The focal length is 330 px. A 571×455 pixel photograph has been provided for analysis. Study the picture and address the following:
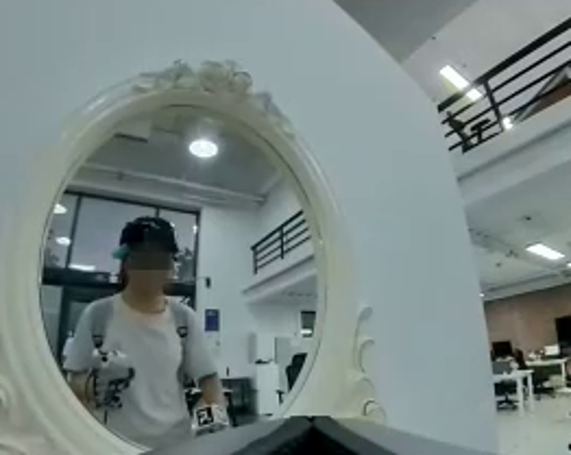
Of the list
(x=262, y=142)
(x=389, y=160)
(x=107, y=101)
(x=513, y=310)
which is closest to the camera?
(x=107, y=101)

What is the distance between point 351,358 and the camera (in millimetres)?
521

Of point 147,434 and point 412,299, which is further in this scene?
point 412,299

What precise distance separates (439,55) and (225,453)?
3346 mm

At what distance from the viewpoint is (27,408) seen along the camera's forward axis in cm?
28.5

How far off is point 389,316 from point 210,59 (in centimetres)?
62.6

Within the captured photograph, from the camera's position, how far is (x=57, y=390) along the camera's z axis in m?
0.314

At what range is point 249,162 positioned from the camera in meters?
0.595

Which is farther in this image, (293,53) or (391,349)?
(293,53)

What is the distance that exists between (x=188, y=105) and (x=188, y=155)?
9.1 centimetres

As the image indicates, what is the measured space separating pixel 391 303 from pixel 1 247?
66.0 centimetres

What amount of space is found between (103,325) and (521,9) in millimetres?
3417

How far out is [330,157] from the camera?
0.703m

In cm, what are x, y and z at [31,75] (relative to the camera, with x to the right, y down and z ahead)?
(-39.7, -24.4, 42.7)

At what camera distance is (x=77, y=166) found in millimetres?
421

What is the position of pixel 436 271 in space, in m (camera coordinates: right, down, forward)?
(0.392, 0.110, 0.794)

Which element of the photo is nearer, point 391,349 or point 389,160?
point 391,349

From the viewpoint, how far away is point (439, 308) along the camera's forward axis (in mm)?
741

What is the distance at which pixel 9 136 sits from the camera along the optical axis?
0.384m

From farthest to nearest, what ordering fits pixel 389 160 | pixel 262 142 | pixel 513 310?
pixel 513 310 → pixel 389 160 → pixel 262 142

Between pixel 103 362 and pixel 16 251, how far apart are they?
0.176 metres

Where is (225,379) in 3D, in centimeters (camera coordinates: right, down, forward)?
(-8.8, 21.8, 43.8)

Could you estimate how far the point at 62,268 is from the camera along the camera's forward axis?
0.381 metres
